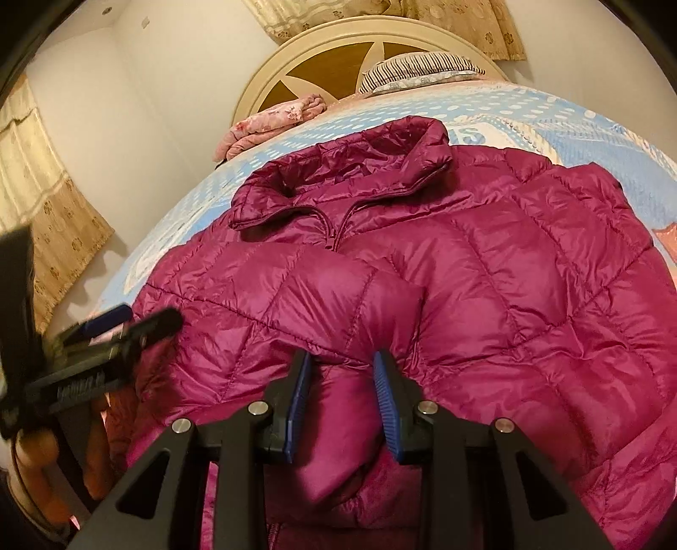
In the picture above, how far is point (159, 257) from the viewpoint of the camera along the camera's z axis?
441mm

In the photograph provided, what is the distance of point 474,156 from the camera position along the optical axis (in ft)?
0.645

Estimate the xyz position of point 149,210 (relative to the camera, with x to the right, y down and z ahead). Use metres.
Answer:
(-1.436, -0.608, 1.496)

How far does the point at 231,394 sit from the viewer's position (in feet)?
0.388

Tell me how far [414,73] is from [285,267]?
1.290m

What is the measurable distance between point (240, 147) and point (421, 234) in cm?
126.1

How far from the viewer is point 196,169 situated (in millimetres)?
1827

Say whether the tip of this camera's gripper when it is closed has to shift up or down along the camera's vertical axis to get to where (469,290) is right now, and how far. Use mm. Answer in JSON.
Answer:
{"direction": "up", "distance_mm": 37}

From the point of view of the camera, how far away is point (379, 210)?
0.193m

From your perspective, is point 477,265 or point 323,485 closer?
point 323,485

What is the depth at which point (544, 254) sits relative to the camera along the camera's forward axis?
0.101 m

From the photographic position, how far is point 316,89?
1232 mm

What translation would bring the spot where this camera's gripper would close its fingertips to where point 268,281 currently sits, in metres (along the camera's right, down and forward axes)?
(-0.040, -0.042, 0.009)

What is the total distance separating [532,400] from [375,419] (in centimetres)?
6.4

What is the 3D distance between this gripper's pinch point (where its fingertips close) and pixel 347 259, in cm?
5.4

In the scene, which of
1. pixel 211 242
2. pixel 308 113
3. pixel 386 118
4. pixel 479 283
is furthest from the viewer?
pixel 308 113

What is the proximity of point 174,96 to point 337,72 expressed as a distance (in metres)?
1.345

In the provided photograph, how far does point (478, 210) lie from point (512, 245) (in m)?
0.039

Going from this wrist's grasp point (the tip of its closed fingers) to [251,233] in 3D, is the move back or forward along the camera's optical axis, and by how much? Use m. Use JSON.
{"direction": "forward", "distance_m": 0.106}

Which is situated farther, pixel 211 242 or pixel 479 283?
pixel 211 242

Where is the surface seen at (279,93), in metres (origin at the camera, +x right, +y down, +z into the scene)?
(-0.393, -1.265, 1.278)

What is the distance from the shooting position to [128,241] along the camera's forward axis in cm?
134.5

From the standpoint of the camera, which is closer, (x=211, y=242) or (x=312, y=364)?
(x=312, y=364)

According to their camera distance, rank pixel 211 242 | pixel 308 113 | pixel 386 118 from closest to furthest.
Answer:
pixel 211 242, pixel 386 118, pixel 308 113

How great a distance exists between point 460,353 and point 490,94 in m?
0.771

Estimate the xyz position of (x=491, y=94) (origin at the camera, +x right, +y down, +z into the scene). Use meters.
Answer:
(0.417, -0.544, 0.473)

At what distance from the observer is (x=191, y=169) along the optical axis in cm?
183.6
